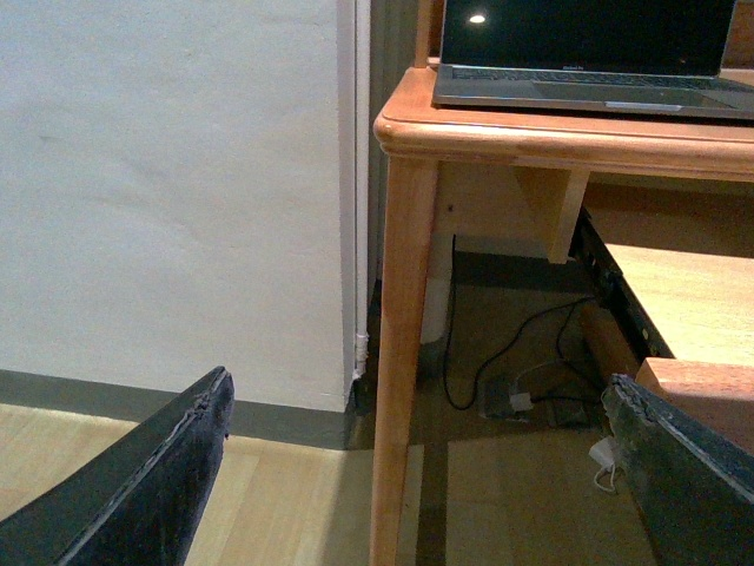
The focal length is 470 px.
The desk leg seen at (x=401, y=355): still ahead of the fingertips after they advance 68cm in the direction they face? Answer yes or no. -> no
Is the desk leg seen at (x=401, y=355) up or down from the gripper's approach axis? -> down
